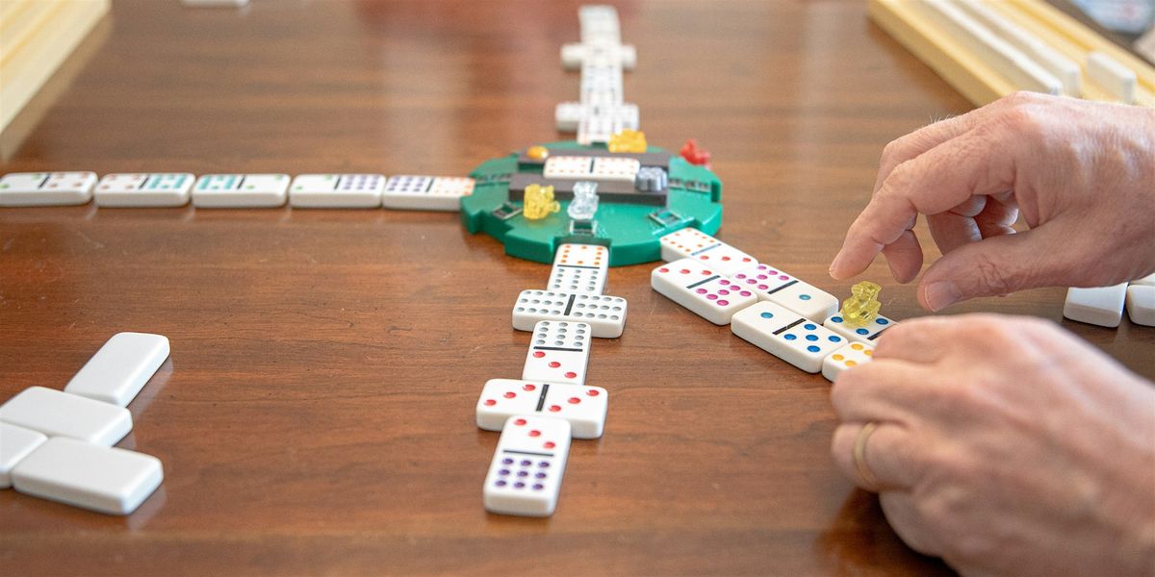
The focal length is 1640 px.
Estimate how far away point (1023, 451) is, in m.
0.488
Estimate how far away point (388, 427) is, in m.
0.576
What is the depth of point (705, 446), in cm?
56.5
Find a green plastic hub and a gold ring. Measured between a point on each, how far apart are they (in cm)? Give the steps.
Green plastic hub: at (608, 217), depth ≈ 71.6 cm
Gold ring: at (861, 458), depth ≈ 52.4 cm
Difference across the image ≈ 11.5 cm
Depth difference = 71.6 − 52.4 = 19.2 cm
Total distance = √(difference across the image² + depth difference²) = √(11.5² + 19.2²) = 22.4 cm
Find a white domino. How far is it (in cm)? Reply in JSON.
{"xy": [88, 475], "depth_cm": 53.9}
